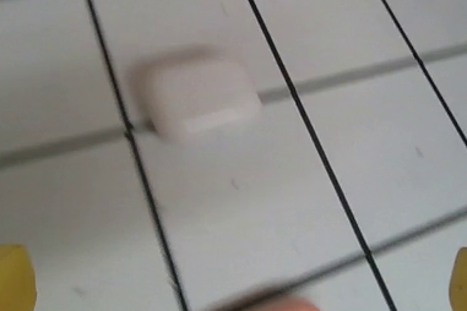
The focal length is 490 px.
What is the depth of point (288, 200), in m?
0.258
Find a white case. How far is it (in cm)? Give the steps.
Position in the image: (200, 94)
Opposite edges: (140, 109), (247, 70)
Size in pixels = √((247 - 140)² + (109 - 70)²) = 114 px
Real size ≈ 6.2 cm
Distance from the camera = focal length · real size / size in pixels = 490 · 6.2 / 114 = 26.6 cm
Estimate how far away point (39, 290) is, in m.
0.209
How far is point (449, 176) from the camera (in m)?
0.290
